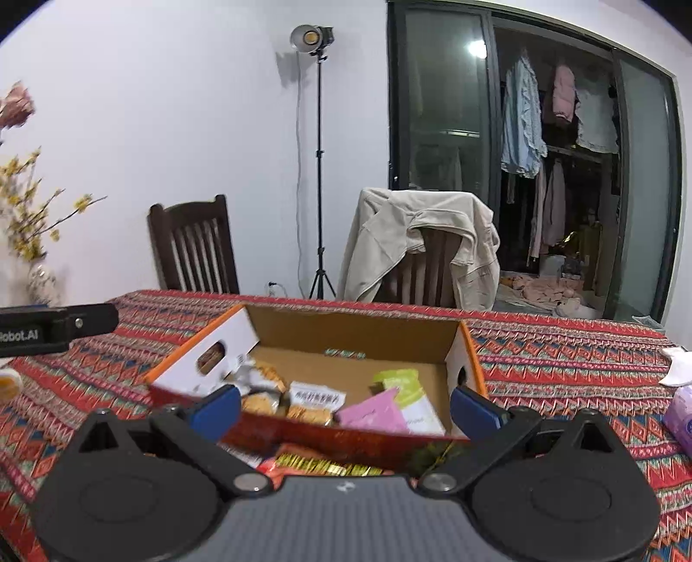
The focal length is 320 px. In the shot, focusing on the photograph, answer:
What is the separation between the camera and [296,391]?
354 millimetres

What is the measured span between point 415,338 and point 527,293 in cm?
300.5

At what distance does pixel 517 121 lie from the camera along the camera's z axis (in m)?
1.862

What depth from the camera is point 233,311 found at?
1.486 feet

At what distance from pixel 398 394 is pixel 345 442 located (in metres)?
0.124

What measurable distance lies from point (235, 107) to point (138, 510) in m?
1.479

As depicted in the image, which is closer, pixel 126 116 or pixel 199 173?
pixel 126 116

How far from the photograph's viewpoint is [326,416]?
1.048 feet

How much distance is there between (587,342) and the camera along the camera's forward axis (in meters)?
0.482

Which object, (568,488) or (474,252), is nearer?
(568,488)

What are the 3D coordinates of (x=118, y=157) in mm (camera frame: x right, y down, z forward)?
(-615, -421, 628)

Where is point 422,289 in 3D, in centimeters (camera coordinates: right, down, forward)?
(28.6, -8.9, 119.4)

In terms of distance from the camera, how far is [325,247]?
6.103ft

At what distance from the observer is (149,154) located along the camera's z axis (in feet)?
2.433

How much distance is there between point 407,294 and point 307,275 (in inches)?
34.09

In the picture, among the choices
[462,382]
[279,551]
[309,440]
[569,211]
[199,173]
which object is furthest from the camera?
[569,211]

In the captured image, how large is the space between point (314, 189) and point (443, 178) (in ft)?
2.694

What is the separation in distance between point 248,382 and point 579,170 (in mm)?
3793

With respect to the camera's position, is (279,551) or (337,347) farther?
(337,347)

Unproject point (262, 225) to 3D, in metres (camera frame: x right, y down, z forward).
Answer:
(-0.405, -0.425, 1.479)

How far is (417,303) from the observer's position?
1.214m

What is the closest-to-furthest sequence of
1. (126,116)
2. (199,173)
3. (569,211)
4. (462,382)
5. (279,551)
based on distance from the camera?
1. (279,551)
2. (462,382)
3. (126,116)
4. (199,173)
5. (569,211)

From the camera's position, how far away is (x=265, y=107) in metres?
1.333
